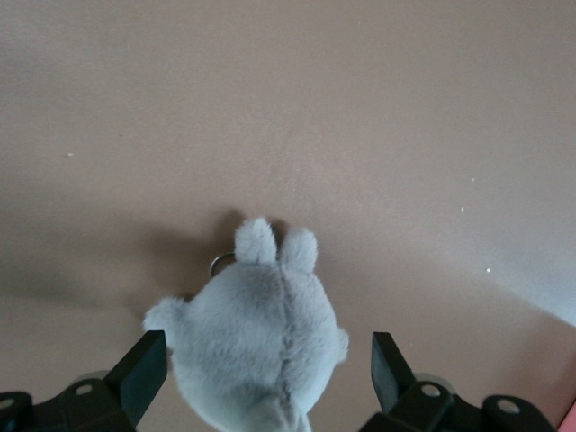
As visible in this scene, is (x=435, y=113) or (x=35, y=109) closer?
(x=35, y=109)

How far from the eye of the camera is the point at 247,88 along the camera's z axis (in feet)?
0.622

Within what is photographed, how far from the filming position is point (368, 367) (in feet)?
0.889

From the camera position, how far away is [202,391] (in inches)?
6.17

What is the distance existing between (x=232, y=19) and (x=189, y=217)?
0.350 feet

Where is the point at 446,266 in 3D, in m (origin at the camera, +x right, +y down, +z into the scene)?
(0.125, 0.038, 0.278)

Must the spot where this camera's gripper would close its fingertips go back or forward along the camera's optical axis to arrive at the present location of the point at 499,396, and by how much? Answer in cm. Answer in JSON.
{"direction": "back", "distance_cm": 6.1}

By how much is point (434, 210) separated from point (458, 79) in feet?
0.302

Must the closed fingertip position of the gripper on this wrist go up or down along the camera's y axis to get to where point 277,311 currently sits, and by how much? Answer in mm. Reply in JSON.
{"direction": "up", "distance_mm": 19}

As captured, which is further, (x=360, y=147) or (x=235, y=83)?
(x=360, y=147)

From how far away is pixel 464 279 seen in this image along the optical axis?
28.9 cm

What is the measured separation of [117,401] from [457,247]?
0.833 ft

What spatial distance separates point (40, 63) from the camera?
154 mm

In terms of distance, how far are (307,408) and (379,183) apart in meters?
0.144

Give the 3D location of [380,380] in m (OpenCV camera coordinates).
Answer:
(0.035, 0.063, 0.136)

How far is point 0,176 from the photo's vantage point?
0.519 ft

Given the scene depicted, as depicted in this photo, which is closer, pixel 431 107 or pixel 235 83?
pixel 235 83

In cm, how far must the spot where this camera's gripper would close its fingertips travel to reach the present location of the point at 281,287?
3.1

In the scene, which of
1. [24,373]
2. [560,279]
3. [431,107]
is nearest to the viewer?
[24,373]

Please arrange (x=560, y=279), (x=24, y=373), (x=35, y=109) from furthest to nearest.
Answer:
(x=560, y=279) → (x=24, y=373) → (x=35, y=109)

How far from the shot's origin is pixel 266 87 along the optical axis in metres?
0.193

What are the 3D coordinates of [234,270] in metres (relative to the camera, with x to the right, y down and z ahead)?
(-0.029, 0.026, 0.180)

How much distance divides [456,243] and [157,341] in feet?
0.758

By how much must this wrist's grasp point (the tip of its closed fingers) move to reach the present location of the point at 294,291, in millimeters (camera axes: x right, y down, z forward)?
(12, -27, 10)

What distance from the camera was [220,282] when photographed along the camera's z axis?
0.576 feet

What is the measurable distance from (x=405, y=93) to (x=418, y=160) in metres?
0.047

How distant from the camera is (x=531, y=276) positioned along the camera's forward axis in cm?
32.2
